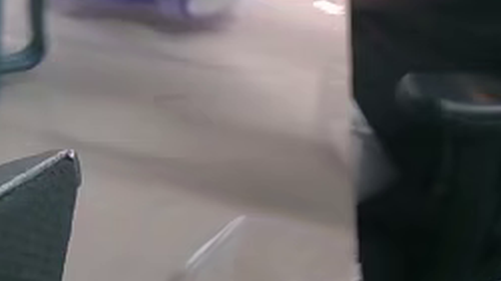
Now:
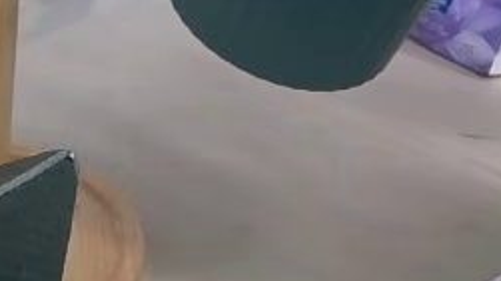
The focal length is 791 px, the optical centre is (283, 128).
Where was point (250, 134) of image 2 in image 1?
out of view
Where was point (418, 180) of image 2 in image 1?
[110, 161]
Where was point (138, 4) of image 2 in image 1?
out of view
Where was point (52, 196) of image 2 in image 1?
on the gripper
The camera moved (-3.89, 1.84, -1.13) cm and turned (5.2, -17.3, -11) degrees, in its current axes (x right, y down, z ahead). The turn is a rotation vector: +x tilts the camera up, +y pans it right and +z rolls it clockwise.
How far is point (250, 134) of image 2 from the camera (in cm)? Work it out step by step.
Match in image 1: out of view, so can't triangulate
Estimated depth ≈ 38.3 cm
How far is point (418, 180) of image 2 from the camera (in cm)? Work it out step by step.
Match in image 1: (110, 161)
Lens distortion: small
Without the rotation = (110, 161) rotated by (-5.2, 17.3, 11) degrees = (340, 222)
Shift in x = 340 - 418 = -78 px
Pixels from centre = 340 - 283 = 57 px
Depth = (focal length · move right - pixels from centre · move ahead) / shift = (791 · (-3.89) - 57 · (-1.13)) / (-78) = (-3076.99 - (-64.41)) / (-78) = -3012.58 / (-78) = 38.6 cm
